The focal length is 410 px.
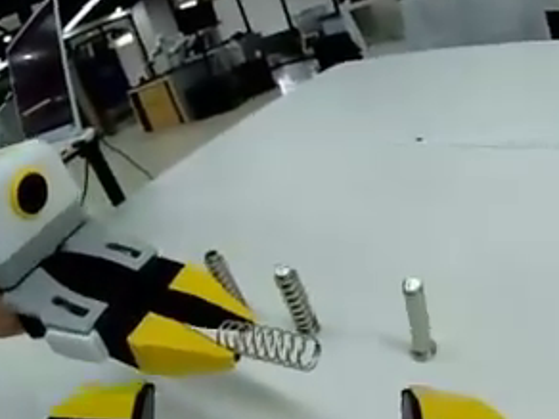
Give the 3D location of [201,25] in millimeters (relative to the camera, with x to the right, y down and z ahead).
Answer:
(-976, -2346, 4736)

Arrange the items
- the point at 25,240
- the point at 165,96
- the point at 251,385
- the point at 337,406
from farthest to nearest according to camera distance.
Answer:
the point at 165,96 → the point at 251,385 → the point at 337,406 → the point at 25,240

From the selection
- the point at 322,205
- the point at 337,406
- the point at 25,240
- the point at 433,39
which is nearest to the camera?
the point at 25,240

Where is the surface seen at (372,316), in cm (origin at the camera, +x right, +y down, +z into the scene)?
(6.5, 7.5, 27.2)

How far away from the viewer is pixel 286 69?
5312 mm

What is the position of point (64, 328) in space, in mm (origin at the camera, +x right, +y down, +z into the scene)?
(-106, 58, 173)

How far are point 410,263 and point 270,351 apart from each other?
176mm

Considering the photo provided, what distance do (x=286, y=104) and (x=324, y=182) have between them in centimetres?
49.2

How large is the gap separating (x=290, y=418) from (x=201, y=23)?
17.221ft

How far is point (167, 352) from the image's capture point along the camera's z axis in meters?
0.170

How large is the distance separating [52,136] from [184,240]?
1.268 ft

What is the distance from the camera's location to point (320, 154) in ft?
1.884

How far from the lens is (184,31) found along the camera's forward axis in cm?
469.4

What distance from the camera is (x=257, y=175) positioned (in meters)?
0.583

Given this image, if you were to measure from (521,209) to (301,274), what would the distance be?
20.2cm

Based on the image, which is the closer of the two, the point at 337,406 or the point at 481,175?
the point at 337,406

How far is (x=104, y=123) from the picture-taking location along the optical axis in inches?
213.50

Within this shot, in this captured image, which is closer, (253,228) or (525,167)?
(525,167)

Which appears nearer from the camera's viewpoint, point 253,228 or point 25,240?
point 25,240

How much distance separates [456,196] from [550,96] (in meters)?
0.306

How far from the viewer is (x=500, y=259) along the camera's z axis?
0.270 m

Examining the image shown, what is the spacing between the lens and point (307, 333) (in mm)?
276

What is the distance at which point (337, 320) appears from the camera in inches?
11.04
